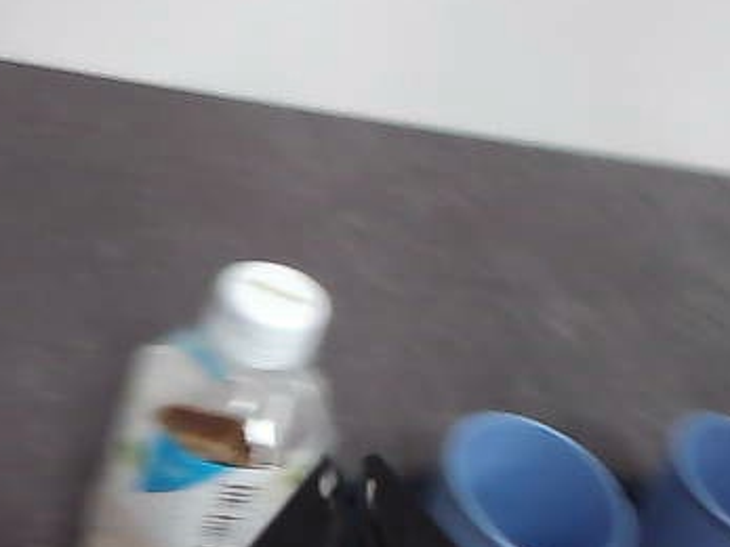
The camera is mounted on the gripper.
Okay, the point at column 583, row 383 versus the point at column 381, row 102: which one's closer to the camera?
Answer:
the point at column 583, row 383
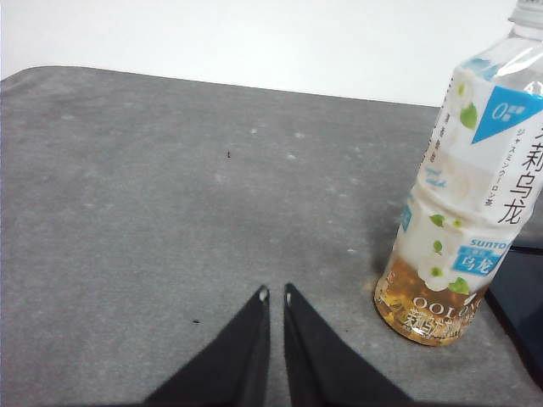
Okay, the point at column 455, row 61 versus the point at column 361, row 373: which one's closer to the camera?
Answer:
the point at column 361, row 373
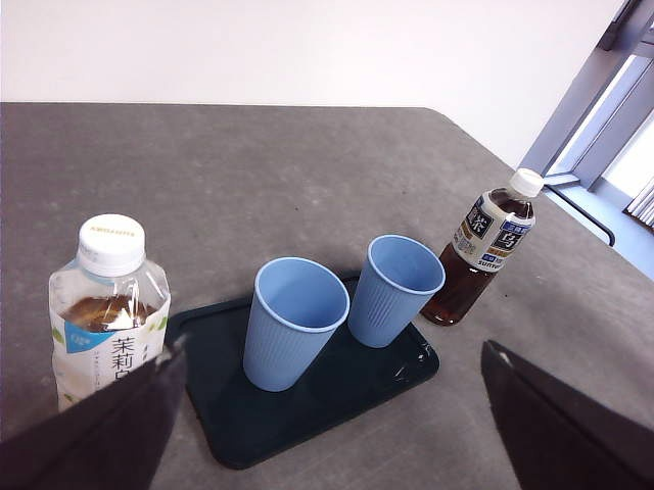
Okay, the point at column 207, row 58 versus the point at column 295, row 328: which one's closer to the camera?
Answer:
the point at column 295, row 328
